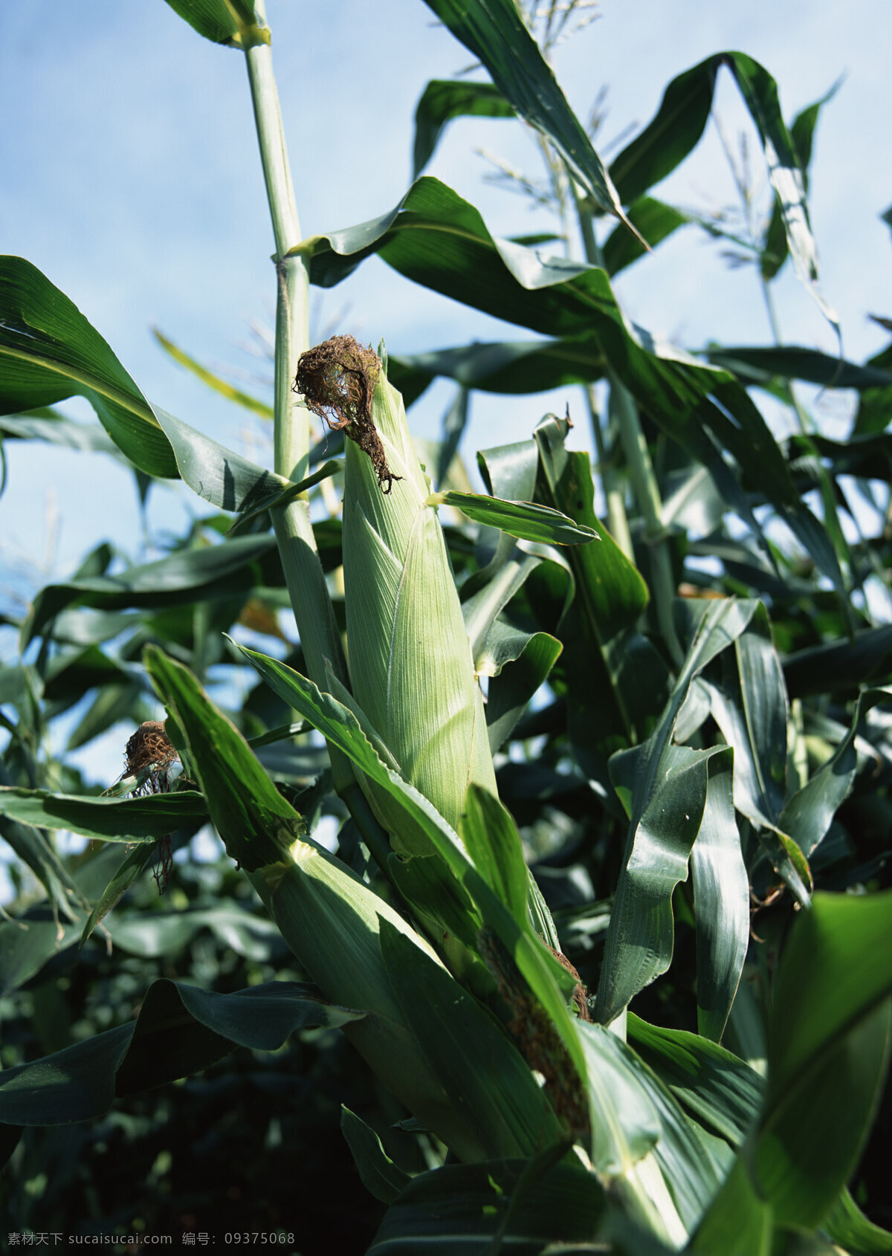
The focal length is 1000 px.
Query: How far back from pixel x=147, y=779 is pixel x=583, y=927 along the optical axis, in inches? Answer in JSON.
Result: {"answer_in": 6.6}
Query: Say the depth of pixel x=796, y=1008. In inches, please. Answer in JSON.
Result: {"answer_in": 10.0}
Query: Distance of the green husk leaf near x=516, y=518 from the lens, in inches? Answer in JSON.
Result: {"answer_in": 16.7}
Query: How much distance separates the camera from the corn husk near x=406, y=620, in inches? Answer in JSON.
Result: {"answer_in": 15.1}
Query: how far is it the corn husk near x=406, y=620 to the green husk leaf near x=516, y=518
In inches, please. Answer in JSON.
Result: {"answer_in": 3.0}
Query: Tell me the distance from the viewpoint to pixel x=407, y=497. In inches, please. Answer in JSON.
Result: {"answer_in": 16.1}
